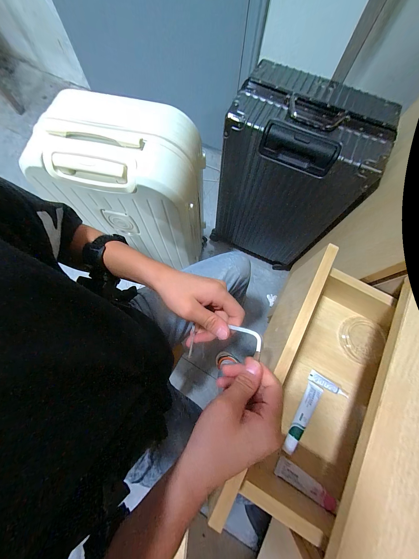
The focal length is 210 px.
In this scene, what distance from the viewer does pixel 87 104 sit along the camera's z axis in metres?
0.50

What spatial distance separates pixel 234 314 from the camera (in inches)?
9.97

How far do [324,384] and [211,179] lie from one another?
1.19 metres

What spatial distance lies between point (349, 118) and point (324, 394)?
0.65 metres

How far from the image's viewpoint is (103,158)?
1.483 feet

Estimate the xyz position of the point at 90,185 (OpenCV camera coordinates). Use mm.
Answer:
(-283, -222, 486)

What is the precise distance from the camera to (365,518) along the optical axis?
213 mm

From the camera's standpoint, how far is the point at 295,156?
0.54 m

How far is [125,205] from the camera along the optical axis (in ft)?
1.79

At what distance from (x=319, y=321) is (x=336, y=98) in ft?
1.91

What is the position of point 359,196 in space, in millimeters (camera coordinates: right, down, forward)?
(409, -226, 561)

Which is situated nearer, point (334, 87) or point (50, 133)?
point (50, 133)

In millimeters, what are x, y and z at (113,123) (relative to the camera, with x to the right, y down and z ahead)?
(-223, -365, 479)

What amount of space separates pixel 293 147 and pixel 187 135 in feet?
0.89

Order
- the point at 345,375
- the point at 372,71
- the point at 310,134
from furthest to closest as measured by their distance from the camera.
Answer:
the point at 372,71
the point at 310,134
the point at 345,375

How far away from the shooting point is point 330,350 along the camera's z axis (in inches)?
15.56

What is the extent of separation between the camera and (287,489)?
1.060 ft

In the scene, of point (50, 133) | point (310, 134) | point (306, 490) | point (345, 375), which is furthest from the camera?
point (310, 134)

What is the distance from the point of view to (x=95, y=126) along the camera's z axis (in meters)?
0.46

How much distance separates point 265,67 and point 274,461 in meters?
0.94

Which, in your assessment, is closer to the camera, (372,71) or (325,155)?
(325,155)

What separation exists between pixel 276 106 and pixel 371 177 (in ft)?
0.98

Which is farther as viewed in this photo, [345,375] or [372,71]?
[372,71]
